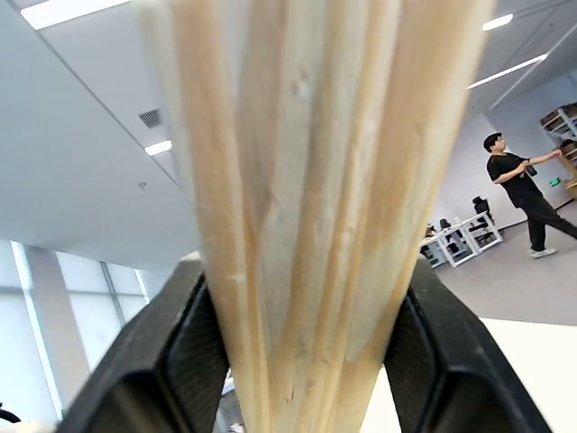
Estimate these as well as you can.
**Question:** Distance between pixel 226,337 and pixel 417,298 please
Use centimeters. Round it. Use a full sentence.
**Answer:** The segment joining pixel 226,337 and pixel 417,298 has a length of 5 centimeters.

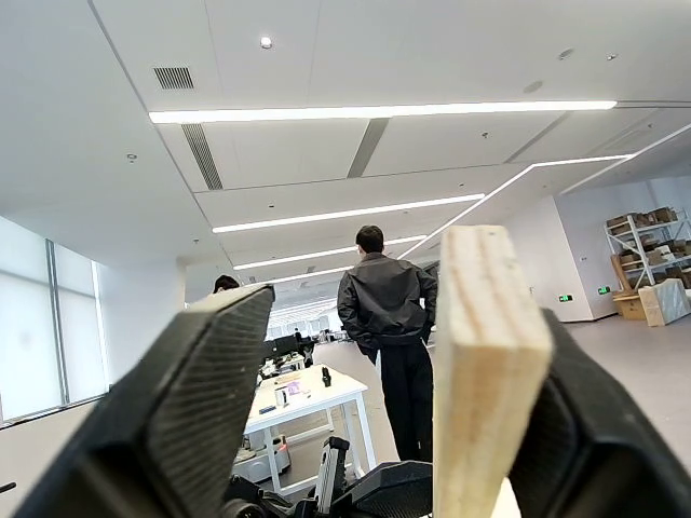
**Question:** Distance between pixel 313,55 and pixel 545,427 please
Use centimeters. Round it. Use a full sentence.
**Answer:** The segment joining pixel 313,55 and pixel 545,427 has a length of 226 centimeters.

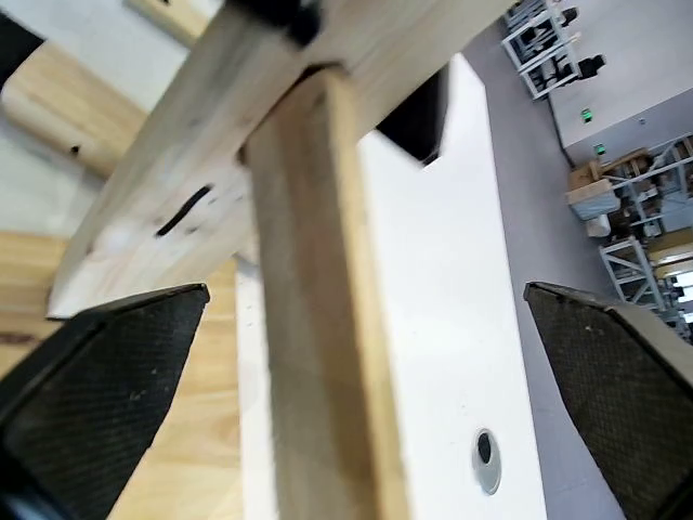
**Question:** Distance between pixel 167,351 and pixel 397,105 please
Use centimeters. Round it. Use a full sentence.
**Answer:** The segment joining pixel 167,351 and pixel 397,105 has a length of 8 centimeters.

